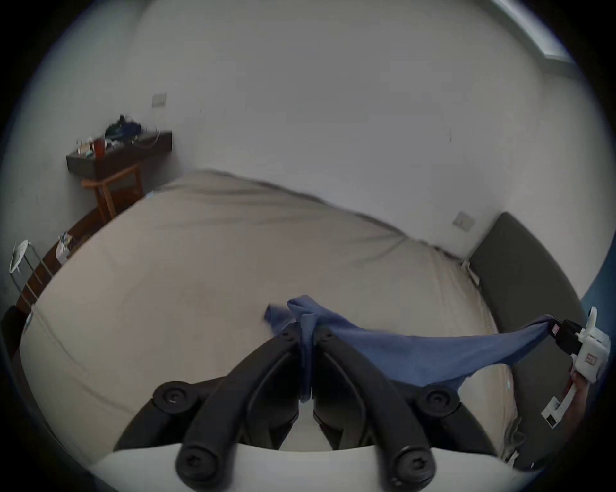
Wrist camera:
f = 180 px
dist the spot at pixel 195,319 to the spot at pixel 216,189 (inches)?
27.0 in
Which has the larger depth value, the spot at pixel 355,233 or the spot at pixel 413,296?
the spot at pixel 355,233
Estimate depth: the spot at pixel 269,126. Measure in inches.
31.5 in
